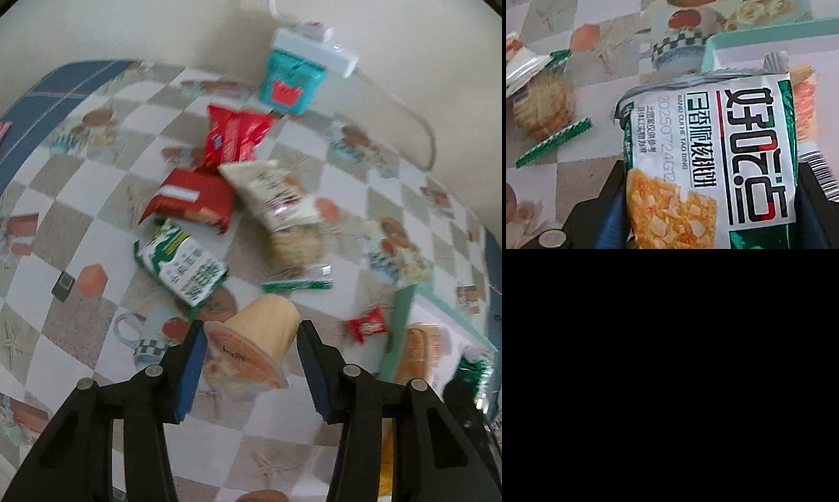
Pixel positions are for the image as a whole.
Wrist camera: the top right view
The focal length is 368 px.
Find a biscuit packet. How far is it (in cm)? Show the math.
Pixel: (711, 177)
Endpoints: (627, 187), (797, 168)
Apparent size = √((797 - 627)² + (187 - 168)²) = 171 px
Actual size ≈ 4.7 cm
Distance = focal length × actual size / apparent size = 368 × 4.7 / 171 = 10.1 cm
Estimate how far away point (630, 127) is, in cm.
10.0
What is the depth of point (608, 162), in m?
0.238
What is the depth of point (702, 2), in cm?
29.2
